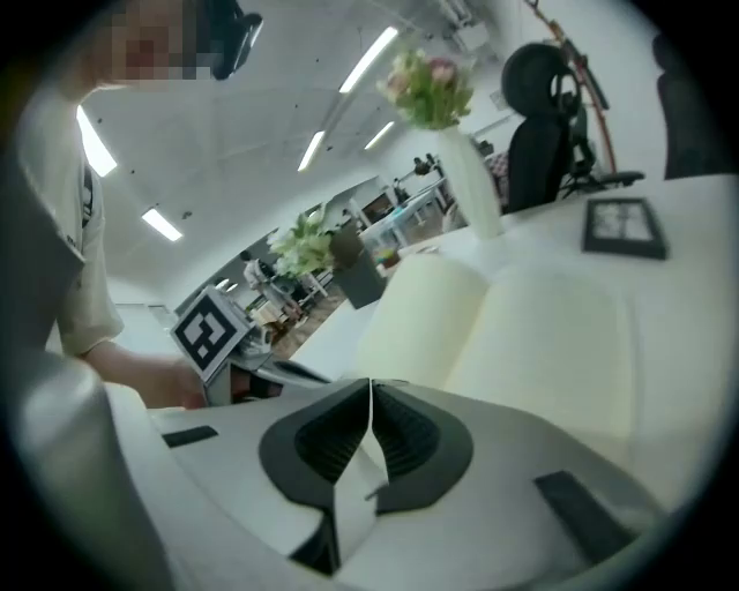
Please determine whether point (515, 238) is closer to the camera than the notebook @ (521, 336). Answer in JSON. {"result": false}
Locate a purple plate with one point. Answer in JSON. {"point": null}
